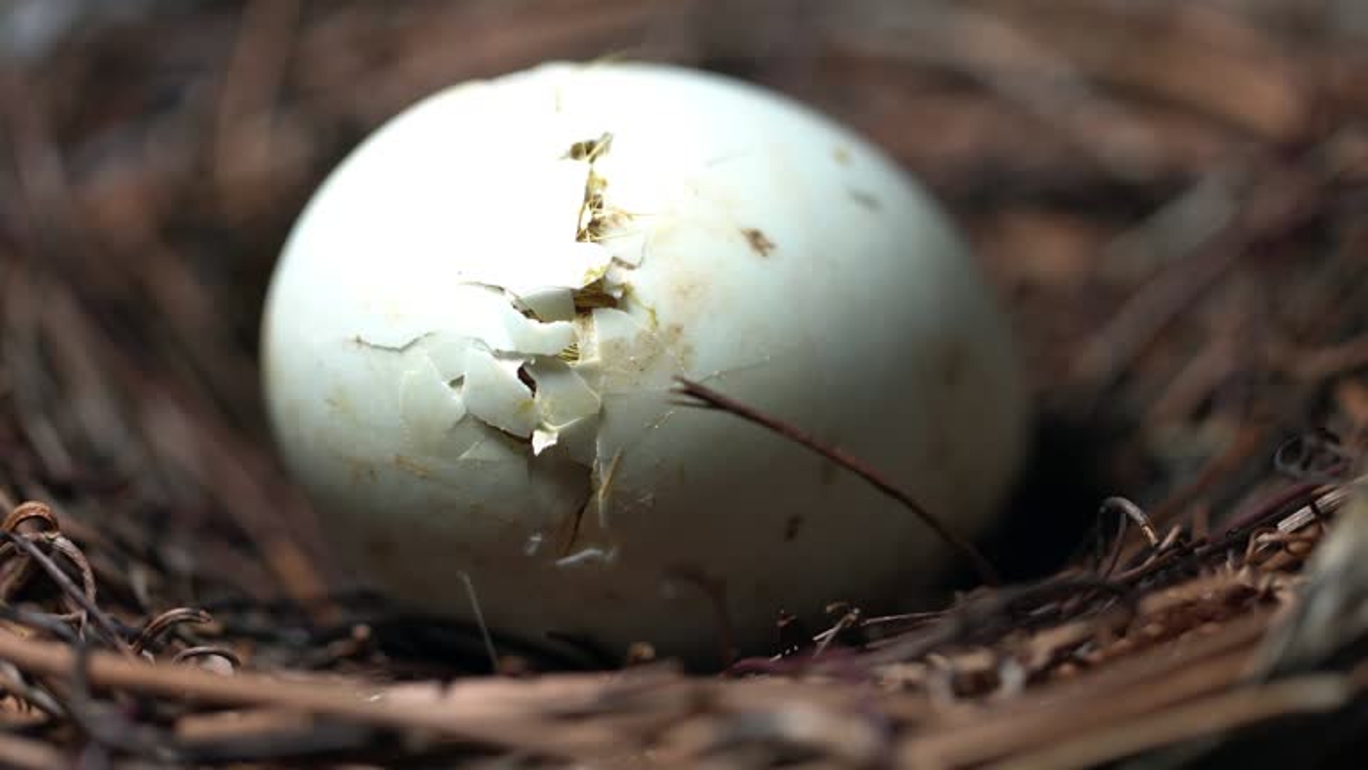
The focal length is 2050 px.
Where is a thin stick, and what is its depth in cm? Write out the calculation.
Pixel: (846, 464)
Opposite edges: (675, 378), (996, 571)
Apparent size = sqrt((996 - 675)**2 + (571 - 378)**2) = 375 px
Physical size ~ 2.7 cm
Distance = focal length * physical size / apparent size = 2050 * 2.7 / 375 = 14.8 cm
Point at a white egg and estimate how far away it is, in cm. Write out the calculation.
Pixel: (585, 337)
Opposite edges: (269, 321), (1023, 407)
Apparent size = sqrt((1023 - 269)**2 + (407 - 321)**2) = 759 px
Physical size ~ 5.7 cm
Distance = focal length * physical size / apparent size = 2050 * 5.7 / 759 = 15.4 cm
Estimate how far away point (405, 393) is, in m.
0.15
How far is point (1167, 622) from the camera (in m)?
0.14
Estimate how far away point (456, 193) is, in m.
0.15
